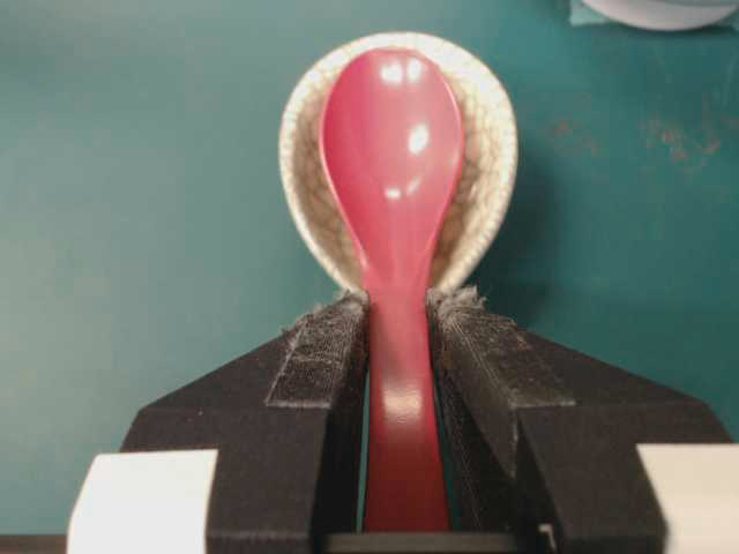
**What's the z-distance of the scoop at [393, 149] from the camera?**
about 0.196m

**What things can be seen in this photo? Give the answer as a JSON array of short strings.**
["pink-red spoon", "cream bowl with a crackled pattern", "black gripper fingers", "teal surface", "partly visible white object"]

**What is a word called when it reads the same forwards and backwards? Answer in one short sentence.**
It is called a palindrome.

**What depth would a depth sensor at the camera report for the spot at pixel [193, 319]?**
about 0.203m

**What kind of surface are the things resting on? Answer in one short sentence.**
They are on a flat teal surface with a few brownish marks.

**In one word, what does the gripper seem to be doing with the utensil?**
Holding

